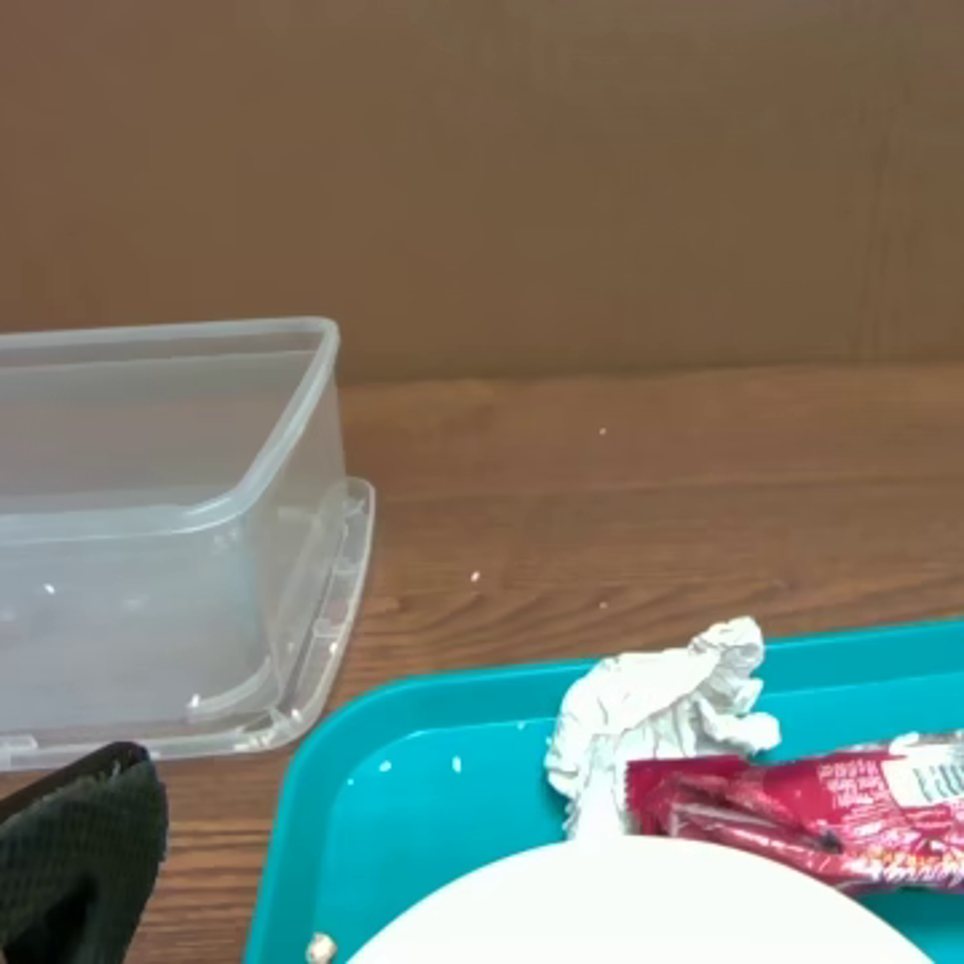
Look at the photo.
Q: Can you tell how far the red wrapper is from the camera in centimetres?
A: 27.3 centimetres
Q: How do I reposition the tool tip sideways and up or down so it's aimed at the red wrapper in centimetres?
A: 9.1 centimetres right, then 14.2 centimetres down
